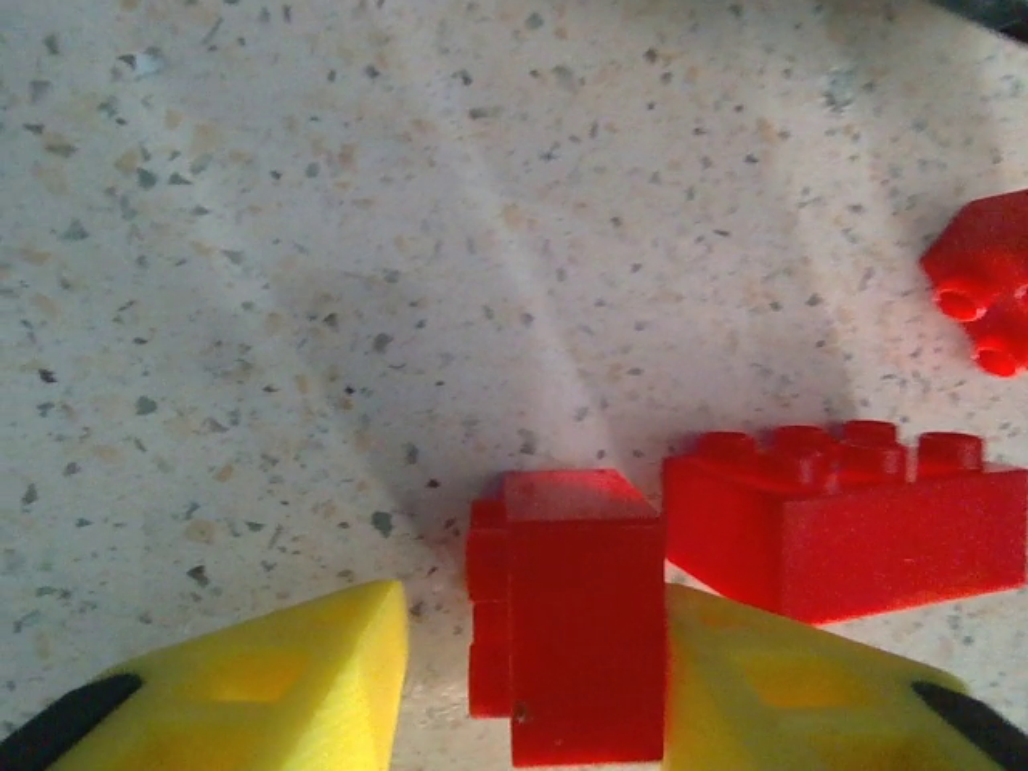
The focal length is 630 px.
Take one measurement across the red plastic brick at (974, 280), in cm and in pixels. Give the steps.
True size ≈ 3.2 cm
Edges: (974, 201), (974, 358)
Apparent size = 358 − 201 = 157 px
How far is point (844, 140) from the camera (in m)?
0.121
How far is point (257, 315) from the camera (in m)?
0.093
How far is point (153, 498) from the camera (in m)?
0.090
